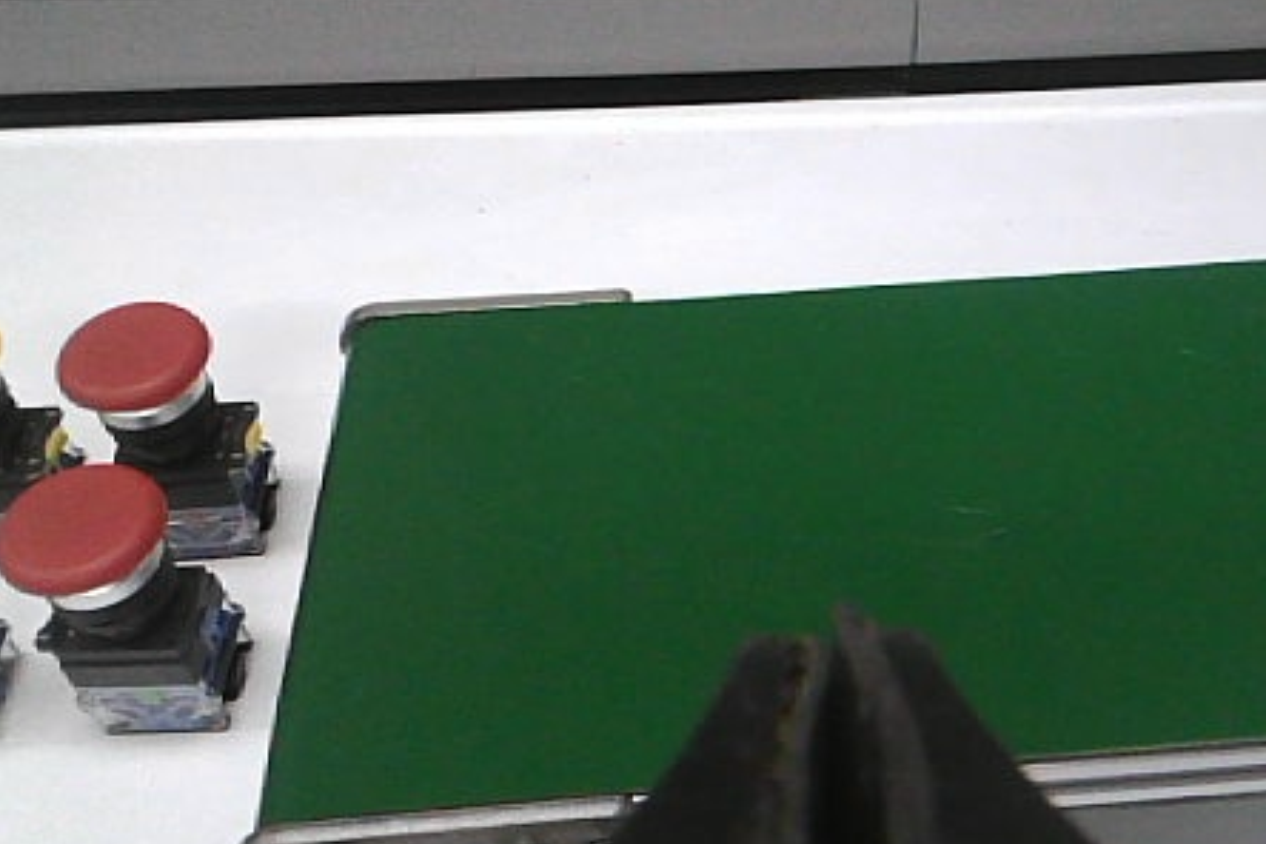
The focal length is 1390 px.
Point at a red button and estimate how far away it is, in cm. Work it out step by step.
Location: (138, 354)
Opposite edges: (61, 357), (206, 357)
Apparent size = 206 - 61 = 145 px
True size ≈ 3.7 cm
Depth = focal length · true size / apparent size = 1390 · 3.7 / 145 = 35.5 cm
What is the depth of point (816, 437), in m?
0.358
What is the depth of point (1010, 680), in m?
0.309
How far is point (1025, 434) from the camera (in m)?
0.358
